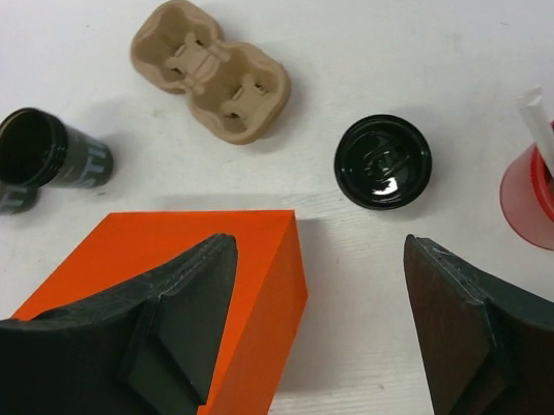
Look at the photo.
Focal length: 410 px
| the round black plastic lid left-right relation to gripper | right |
| fingertip-to-red cup lateral offset (centimeters) | right by 17 |
| forward distance from the fingertips along the gripper's pointing direction to the red cup (centimeters) | 10 |
